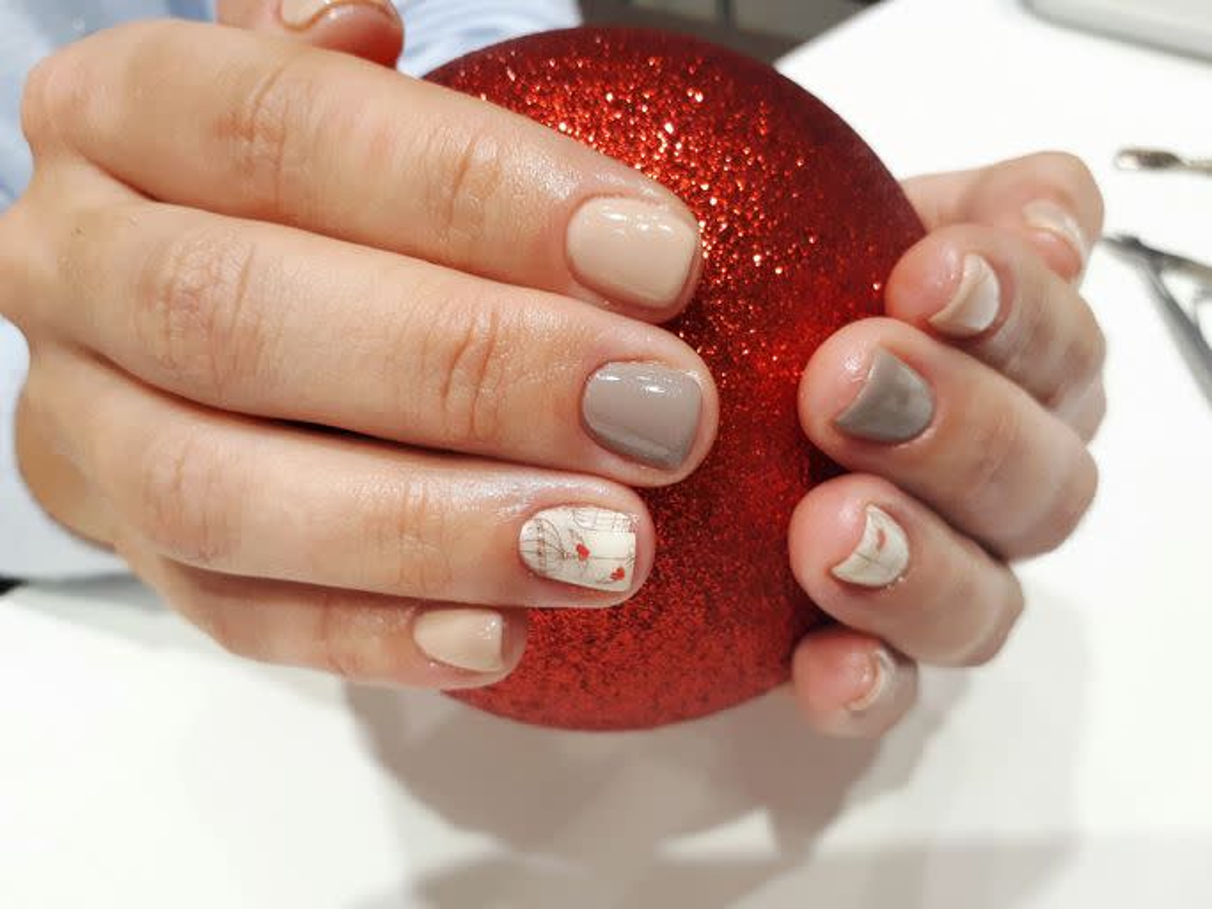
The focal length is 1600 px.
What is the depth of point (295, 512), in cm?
22.0
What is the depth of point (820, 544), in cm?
22.5
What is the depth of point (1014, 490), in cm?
25.1
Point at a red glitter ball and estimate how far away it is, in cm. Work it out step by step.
Pixel: (749, 338)
Opposite edges: (685, 716), (723, 50)
Apparent size = √((723 − 685)² + (716 − 50)²) = 667 px
Actual size ≈ 9.5 cm
Distance from the camera = focal length × actual size ÷ apparent size = 1600 × 9.5 ÷ 667 = 22.8 cm
